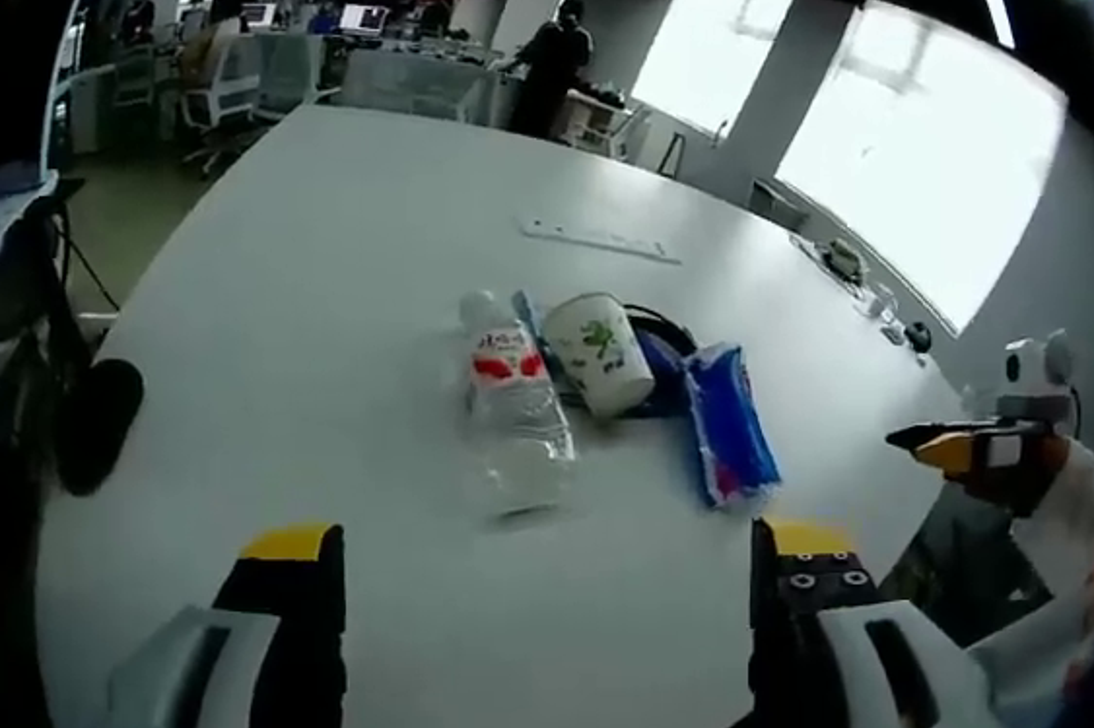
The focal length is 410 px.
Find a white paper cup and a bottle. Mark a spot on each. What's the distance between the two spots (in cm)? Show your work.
White paper cup: at (589, 332), depth: about 30.0 cm
Bottle: at (521, 433), depth: about 28.5 cm
Difference in the image plane: about 8.7 cm
Depth difference = 30.0 - 28.5 = 1.5 cm
Total distance = sqrt(difference in the image plane^2 + depth difference^2) = sqrt(8.7^2 + 1.5^2) = 8.8 cm
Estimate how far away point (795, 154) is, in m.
2.36
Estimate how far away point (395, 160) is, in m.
0.60
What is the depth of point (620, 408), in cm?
31.3
